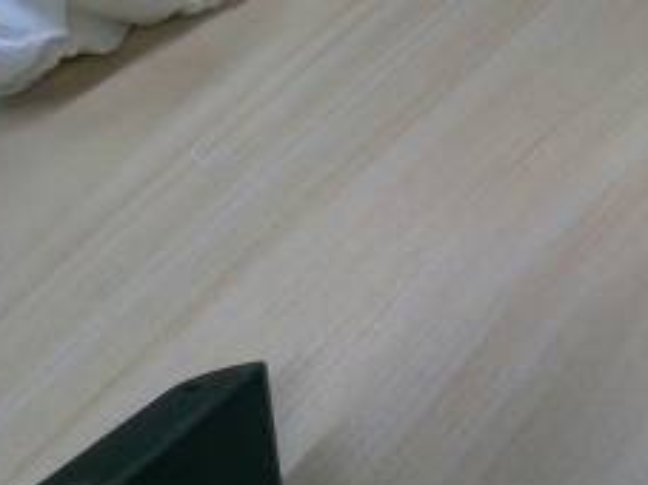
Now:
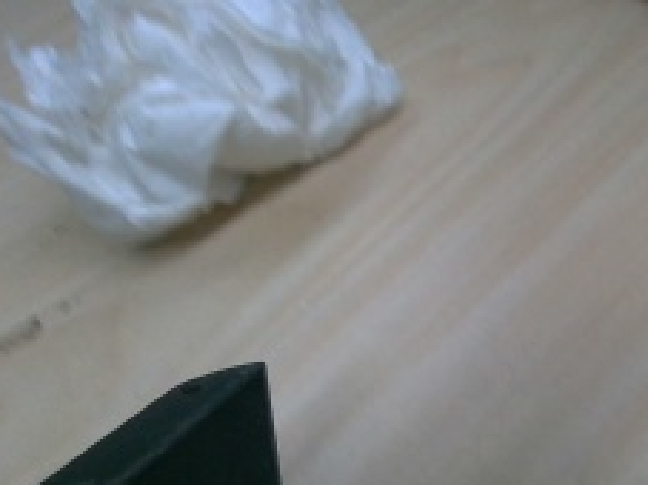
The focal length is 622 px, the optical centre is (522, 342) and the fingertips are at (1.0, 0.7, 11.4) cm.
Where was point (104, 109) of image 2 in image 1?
out of view
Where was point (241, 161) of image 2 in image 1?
[112, 4]
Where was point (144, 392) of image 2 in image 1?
[5, 255]
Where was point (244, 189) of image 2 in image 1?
[124, 39]
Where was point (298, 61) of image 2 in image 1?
out of view
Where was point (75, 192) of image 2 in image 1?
out of view
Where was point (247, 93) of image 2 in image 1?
out of view
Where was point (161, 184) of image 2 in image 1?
[7, 12]
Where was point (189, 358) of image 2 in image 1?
[60, 217]
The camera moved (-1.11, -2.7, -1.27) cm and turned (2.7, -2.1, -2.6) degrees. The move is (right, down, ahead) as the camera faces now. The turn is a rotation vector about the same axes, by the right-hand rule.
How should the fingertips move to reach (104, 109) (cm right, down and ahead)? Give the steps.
Same point in image 1: out of view, so can't triangulate
Depth by eye ≈ 12.9 cm
Right of the camera = (x - centre x) · depth / focal length = (104 - 522) · 12.9 / 622 = -8.7 cm
Down from the camera = (y - centre y) · depth / focal length = (109 - 342) · 12.9 / 622 = -4.8 cm
From the fingertips = (right, down, depth) - fingertips = (-8.7, -4.8, 12.9) - (1.0, 0.7, 11.4) = (-9.7, -5.5, 1.5) cm
Would the fingertips close on that exact spot? no
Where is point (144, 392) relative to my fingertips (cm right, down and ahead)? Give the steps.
Same point in image 1: (5, 255)
Lens distortion: small
Without the rotation = (5, 255) rotated by (-2.7, 2.1, 2.6) degrees = (49, 265)
Shift in y = 265 - 392 = -127 px
Pixels from centre = 265 - 342 = -77 px
Depth = (focal length · move down - pixels from centre · move ahead) / shift = (622 · (-2.7) - (-77) · (-1.27)) / (-127) = (-1679.4 - 97.79) / (-127) = -1777.19 / (-127) = 14.0 cm
Right of the camera = (x - centre x) · depth / focal length = (144 - 522) · 14.0 / 622 = -8.5 cm
Down from the camera = (y - centre y) · depth / focal length = (392 - 342) · 14.0 / 622 = 1.1 cm
From the fingertips = (right, down, depth) - fingertips = (-8.5, 1.1, 14.0) - (1.0, 0.7, 11.4) = (-9.5, 0.4, 2.6) cm
Would the fingertips close on that exact spot? no
